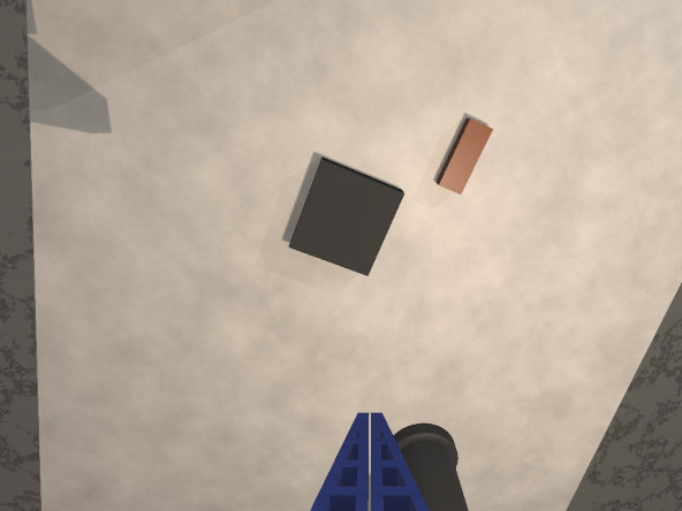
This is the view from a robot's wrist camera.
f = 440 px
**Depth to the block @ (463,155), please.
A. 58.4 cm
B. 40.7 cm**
B.

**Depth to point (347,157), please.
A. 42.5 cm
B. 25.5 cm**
A.

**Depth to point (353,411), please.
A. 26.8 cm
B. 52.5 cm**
B.

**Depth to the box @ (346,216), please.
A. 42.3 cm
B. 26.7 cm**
A.

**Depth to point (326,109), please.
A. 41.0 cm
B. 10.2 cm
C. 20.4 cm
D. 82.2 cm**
A.

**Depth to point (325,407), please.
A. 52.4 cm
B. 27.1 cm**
A.

